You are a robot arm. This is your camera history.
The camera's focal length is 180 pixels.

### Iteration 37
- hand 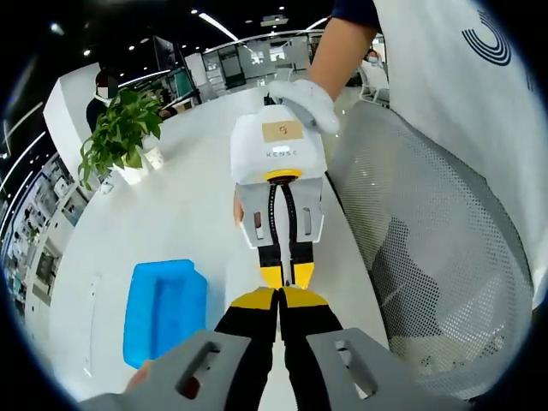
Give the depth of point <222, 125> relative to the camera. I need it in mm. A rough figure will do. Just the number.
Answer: 709
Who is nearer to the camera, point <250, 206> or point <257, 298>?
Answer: point <257, 298>
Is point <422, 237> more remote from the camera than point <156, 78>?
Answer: no

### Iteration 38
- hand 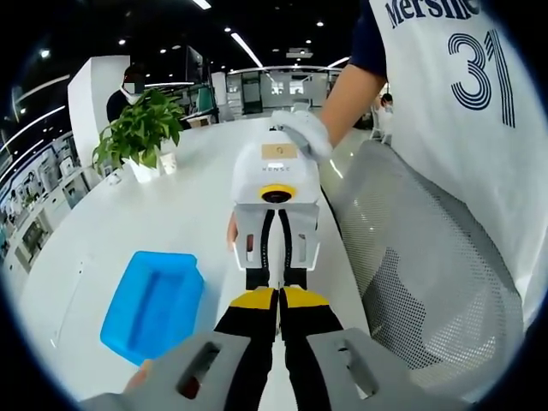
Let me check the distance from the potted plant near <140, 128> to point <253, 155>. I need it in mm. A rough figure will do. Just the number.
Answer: 527

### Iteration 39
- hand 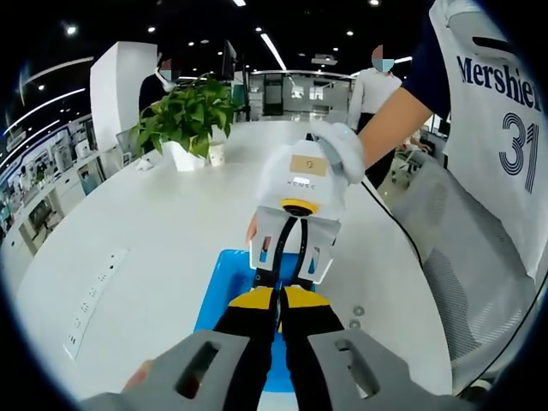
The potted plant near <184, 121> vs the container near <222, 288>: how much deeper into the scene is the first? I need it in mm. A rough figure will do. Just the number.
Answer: 241

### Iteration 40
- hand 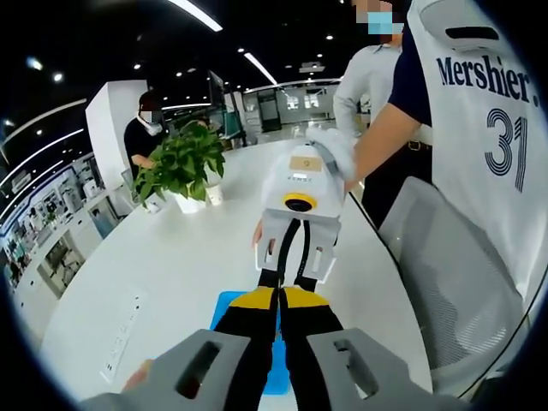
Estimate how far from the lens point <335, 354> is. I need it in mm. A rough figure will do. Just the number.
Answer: 43
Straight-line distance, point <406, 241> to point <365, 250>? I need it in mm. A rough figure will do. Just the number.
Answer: 100
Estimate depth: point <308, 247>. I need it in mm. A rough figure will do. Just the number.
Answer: 178
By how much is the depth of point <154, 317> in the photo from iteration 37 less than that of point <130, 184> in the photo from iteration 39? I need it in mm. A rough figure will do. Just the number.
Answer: 349

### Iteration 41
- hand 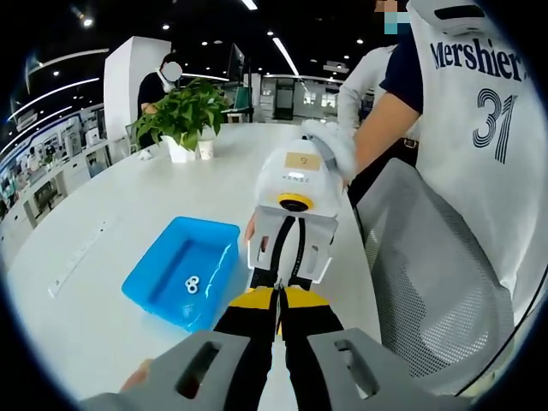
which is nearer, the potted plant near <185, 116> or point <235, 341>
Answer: point <235, 341>
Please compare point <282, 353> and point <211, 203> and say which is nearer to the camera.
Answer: point <282, 353>
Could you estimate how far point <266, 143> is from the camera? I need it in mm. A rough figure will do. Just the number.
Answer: 936
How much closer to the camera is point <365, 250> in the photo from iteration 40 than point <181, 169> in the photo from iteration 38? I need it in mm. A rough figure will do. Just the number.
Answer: 261
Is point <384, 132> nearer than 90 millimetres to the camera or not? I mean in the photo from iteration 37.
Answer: no
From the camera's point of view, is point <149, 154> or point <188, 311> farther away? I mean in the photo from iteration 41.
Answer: point <149, 154>
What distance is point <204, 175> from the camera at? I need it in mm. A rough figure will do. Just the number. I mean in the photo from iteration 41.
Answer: 546
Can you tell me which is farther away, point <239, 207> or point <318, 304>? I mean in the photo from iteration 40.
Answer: point <239, 207>
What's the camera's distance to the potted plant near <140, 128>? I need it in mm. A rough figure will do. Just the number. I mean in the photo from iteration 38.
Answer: 400
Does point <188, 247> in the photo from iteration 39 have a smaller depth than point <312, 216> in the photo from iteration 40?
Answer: no
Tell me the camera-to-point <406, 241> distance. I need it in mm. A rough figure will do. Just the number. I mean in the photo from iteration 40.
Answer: 319
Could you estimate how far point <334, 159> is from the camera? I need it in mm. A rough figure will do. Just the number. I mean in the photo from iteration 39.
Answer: 124
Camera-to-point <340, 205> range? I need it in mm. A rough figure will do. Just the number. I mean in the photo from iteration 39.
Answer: 132
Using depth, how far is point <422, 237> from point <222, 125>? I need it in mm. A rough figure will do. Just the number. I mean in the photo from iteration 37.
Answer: 790
